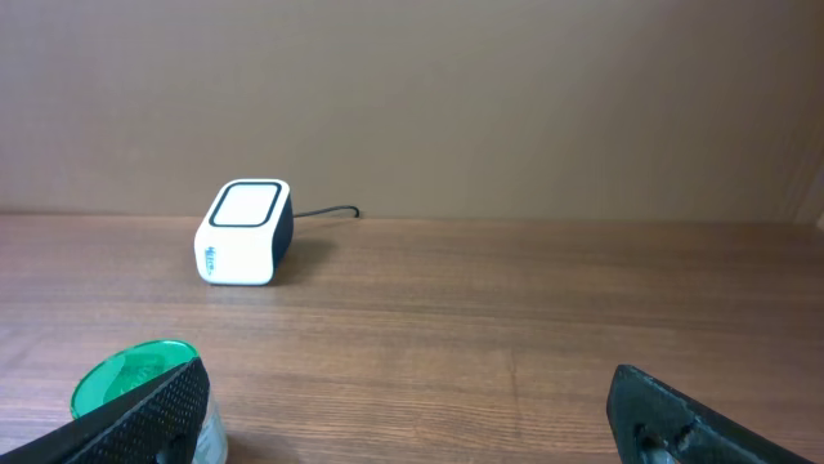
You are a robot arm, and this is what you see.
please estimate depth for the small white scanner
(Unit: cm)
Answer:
Approximately 46.6 centimeters.
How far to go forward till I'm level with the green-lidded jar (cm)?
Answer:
Approximately 12.3 centimeters.
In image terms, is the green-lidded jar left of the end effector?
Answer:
Yes.
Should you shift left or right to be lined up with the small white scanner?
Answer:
Left.
